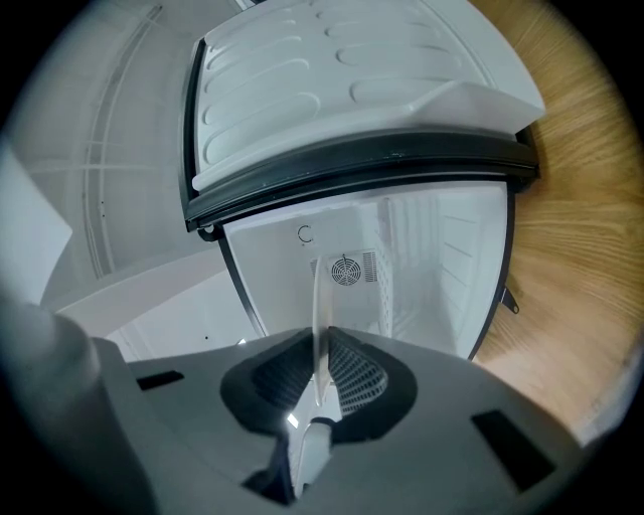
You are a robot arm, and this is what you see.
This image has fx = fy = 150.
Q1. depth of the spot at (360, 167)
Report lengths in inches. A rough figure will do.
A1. Estimated at 4 inches.

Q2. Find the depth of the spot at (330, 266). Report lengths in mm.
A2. Roughly 412 millimeters.

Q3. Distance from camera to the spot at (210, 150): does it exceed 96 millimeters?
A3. yep

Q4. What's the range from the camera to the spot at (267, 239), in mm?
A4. It's about 293 millimeters away.

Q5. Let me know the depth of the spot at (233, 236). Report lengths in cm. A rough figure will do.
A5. The camera is 21 centimeters from the spot at (233, 236).

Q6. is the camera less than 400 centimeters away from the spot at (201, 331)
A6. yep

